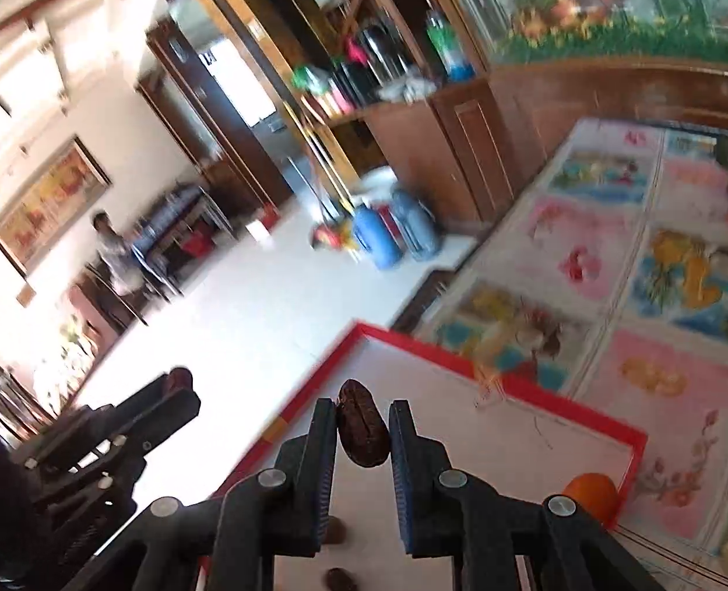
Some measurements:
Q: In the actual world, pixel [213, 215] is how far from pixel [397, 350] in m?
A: 3.75 m
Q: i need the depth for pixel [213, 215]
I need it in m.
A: 3.55 m
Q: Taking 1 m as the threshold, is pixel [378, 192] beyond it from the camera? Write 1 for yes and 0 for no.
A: 1
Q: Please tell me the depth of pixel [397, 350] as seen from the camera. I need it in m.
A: 0.31 m
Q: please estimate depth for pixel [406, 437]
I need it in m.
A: 0.09 m
